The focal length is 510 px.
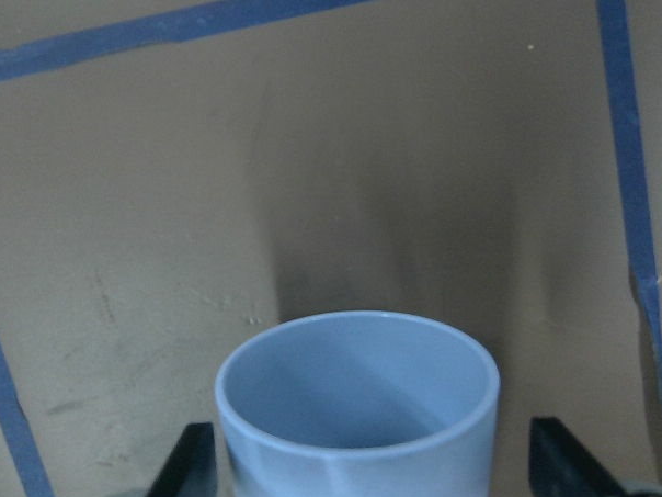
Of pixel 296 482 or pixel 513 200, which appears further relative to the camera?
pixel 513 200

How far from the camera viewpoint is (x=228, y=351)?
0.19 m

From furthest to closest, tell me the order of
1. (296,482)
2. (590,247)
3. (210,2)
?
(590,247) → (210,2) → (296,482)

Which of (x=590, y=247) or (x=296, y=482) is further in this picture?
(x=590, y=247)

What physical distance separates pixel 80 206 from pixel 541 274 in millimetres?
166

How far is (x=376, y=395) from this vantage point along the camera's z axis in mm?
174

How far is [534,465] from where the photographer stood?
0.14 metres

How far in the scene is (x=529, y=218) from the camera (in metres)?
0.18

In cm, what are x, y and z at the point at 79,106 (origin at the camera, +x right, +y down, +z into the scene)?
(-8.4, -4.7, 17.0)

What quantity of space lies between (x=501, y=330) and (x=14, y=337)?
0.18 meters

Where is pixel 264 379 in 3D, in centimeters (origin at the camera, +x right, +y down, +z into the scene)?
(-2.1, 4.2, 16.4)

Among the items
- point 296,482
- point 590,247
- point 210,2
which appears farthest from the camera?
point 590,247

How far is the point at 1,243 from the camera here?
0.17m

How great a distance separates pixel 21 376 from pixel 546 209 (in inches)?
7.83

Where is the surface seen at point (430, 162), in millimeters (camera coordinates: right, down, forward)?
(35, -30, 179)

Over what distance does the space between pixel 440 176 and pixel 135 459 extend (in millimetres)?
153

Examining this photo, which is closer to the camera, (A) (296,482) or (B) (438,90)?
(A) (296,482)

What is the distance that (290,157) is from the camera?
0.578 feet

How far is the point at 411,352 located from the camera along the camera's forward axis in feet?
0.56

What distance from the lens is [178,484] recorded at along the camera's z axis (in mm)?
114

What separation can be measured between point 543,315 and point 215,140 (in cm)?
13.5

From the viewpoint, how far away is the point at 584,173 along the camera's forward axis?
0.599 ft

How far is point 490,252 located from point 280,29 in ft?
0.35
